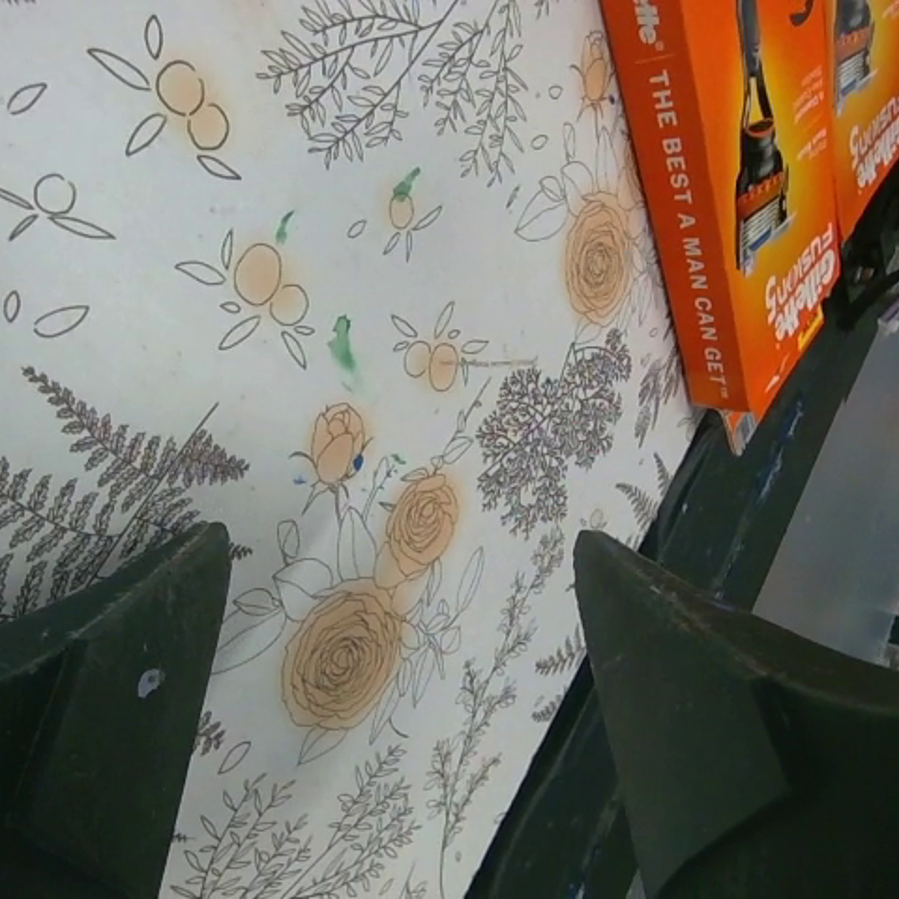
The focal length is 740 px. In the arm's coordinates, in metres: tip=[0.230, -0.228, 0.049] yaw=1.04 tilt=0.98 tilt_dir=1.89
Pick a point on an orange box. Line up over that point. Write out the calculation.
Orange box: pixel (723, 79)
Where the gripper would land: (303, 512)
Error right in the picture ≈ 0.141 m
Error up in the picture ≈ 0.117 m
Picture right, in the arm's axes = (cos(yaw), sin(yaw)) = (cos(1.04), sin(1.04)) = (0.506, 0.862)
Picture up, in the arm's axes = (-sin(yaw), cos(yaw)) = (-0.862, 0.506)
Move = error right × picture right + error up × picture up = 0.141 × (0.506, 0.862) + 0.117 × (-0.862, 0.506) = (-0.030, 0.181) m
Target = tip + move = (0.230, -0.228) + (-0.030, 0.181) = (0.200, -0.047) m
Length of the move = √((-0.030)² + 0.181²) = 0.183 m
Lined up to begin with (within 0.02 m)? 0.183 ≥ 0.02, so no
